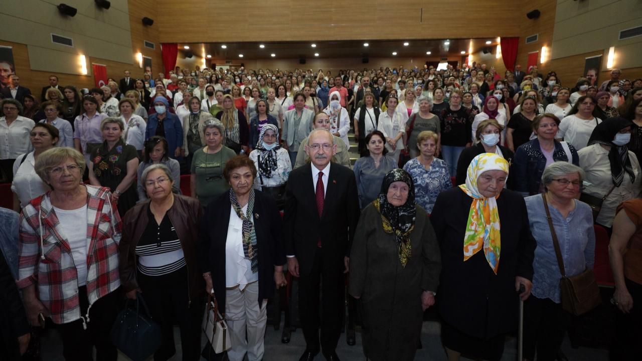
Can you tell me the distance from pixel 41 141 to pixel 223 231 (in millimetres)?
2342

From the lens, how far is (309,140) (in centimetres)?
254

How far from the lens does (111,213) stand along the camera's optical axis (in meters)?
2.30

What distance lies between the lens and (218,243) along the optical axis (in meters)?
2.35

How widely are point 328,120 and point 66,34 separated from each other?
1185 centimetres

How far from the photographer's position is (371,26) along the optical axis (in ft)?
50.2

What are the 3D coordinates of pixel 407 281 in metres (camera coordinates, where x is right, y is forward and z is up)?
(0.61, 2.18, -0.71)

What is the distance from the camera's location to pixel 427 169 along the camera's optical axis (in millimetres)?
3314

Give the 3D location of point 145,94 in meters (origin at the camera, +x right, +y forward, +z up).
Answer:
(-5.62, 9.88, 2.75)

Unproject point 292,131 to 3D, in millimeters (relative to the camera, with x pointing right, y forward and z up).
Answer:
(-551, 5898, 944)

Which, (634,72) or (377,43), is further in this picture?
(377,43)

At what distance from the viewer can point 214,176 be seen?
11.4ft

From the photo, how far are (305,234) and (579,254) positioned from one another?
2.02 meters

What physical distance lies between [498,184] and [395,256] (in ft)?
2.83

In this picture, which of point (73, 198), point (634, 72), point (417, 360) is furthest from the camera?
point (634, 72)

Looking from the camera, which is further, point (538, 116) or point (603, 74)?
point (603, 74)

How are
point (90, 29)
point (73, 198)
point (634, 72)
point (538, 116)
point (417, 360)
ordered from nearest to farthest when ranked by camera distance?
point (73, 198)
point (417, 360)
point (538, 116)
point (634, 72)
point (90, 29)

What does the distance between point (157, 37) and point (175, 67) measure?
1905 mm

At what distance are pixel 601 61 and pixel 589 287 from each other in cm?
1209

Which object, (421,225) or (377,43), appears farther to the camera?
(377,43)

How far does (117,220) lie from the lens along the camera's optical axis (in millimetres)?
2363

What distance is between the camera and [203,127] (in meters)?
3.59

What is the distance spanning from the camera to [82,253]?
2143 mm
